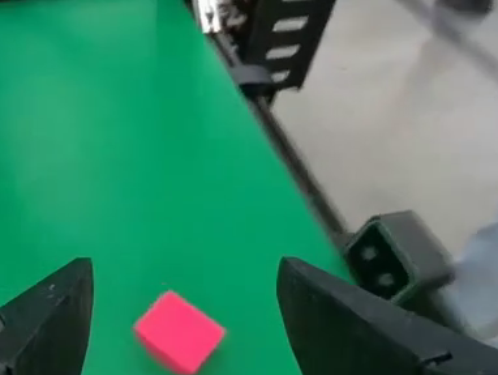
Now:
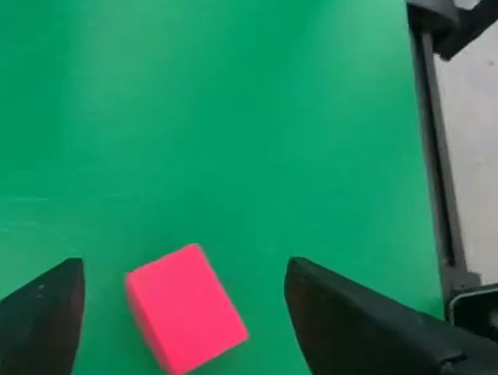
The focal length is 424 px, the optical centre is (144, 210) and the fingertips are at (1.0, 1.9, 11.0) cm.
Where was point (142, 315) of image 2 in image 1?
[153, 346]
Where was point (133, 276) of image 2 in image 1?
[138, 324]
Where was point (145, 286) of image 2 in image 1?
[147, 325]
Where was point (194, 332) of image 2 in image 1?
[189, 341]
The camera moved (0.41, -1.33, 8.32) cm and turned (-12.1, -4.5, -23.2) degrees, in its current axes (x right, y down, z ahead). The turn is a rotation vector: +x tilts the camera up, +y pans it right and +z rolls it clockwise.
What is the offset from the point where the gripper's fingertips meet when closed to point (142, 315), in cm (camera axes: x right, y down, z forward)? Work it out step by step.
In image 1: (153, 346)
Lens distortion: small
Corrected for the turn = (153, 346) rotated by (12.1, 4.5, 23.2) degrees = (150, 254)
Parallax in y = 254 − 315 = -61 px
Pixels from centre = 254 − 210 = 44 px
Depth = (focal length × move down − pixels from centre × move ahead) ÷ parallax = (424 × (-1.33) − 44 × 8.32) ÷ (-61) = (-563.92 − 366.08) ÷ (-61) = -930 ÷ (-61) = 15.2 cm
Right of the camera = (x − centre x) × depth ÷ focal length = (142 − 144) × 15.2 ÷ 424 = -0.1 cm
Down from the camera = (y − centre y) × depth ÷ focal length = (315 − 210) × 15.2 ÷ 424 = 3.8 cm
Offset = (right, down, depth) − fingertips = (-0.1, 3.8, 15.2) − (1.0, 1.9, 11.0) = (-1.1, 1.9, 4.2) cm
If I closed now, would that point be between the fingertips? no
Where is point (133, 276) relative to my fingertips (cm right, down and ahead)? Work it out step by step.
In image 1: (138, 324)
Lens distortion: small
Corrected for the turn = (138, 324) rotated by (12.1, 4.5, 23.2) degrees = (145, 230)
Parallax in y = 230 − 276 = -46 px
Pixels from centre = 230 − 210 = 20 px
Depth = (focal length × move down − pixels from centre × move ahead) ÷ parallax = (424 × (-1.33) − 20 × 8.32) ÷ (-46) = (-563.92 − 166.4) ÷ (-46) = -730.32 ÷ (-46) = 15.9 cm
Right of the camera = (x − centre x) × depth ÷ focal length = (133 − 144) × 15.9 ÷ 424 = -0.4 cm
Down from the camera = (y − centre y) × depth ÷ focal length = (276 − 210) × 15.9 ÷ 424 = 2.5 cm
Offset = (right, down, depth) − fingertips = (-0.4, 2.5, 15.9) − (1.0, 1.9, 11.0) = (-1.4, 0.6, 4.9) cm
If I closed now, would that point be between the fingertips? no
